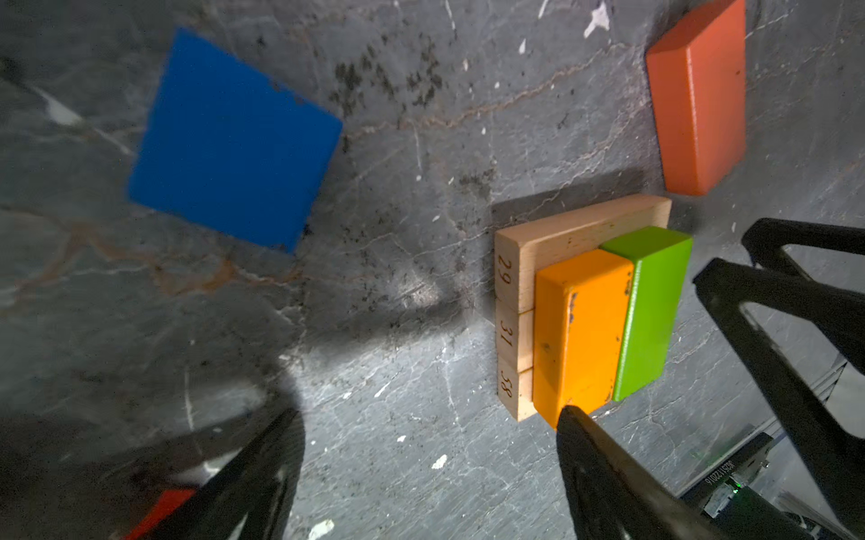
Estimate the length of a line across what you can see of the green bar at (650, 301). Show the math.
True size ≈ 6.2 cm
Edges: (645, 228), (657, 377)
Size in the image = √((657 − 645)² + (377 − 228)²) = 149 px
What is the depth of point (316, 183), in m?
0.07
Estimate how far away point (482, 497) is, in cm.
15.6
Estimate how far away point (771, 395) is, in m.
0.11
